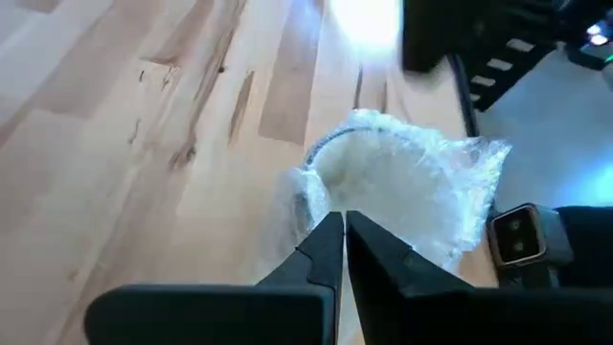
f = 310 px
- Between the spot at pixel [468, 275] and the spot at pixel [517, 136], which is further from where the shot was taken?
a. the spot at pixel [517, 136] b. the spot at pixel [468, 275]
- a. the spot at pixel [517, 136]
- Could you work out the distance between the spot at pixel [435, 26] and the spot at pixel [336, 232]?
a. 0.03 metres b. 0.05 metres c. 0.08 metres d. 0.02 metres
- c. 0.08 metres
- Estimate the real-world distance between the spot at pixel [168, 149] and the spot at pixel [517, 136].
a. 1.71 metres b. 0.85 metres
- a. 1.71 metres
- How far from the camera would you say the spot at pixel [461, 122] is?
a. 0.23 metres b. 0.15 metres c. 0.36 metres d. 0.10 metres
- c. 0.36 metres
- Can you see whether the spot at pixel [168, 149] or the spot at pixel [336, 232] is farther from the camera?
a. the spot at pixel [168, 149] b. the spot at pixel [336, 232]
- a. the spot at pixel [168, 149]
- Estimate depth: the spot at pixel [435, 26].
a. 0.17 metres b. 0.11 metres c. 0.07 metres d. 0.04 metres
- b. 0.11 metres
